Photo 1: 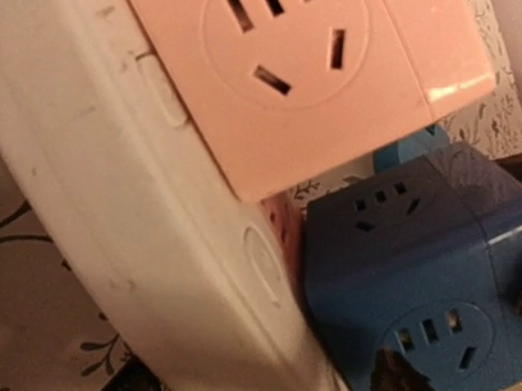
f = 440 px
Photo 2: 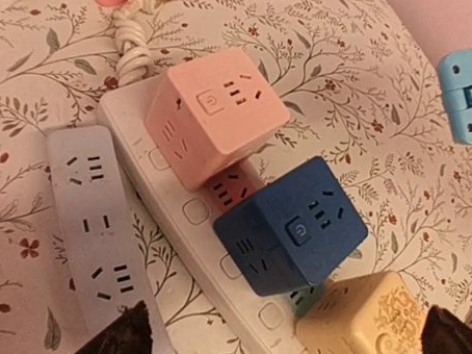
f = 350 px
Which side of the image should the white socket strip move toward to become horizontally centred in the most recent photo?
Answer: right
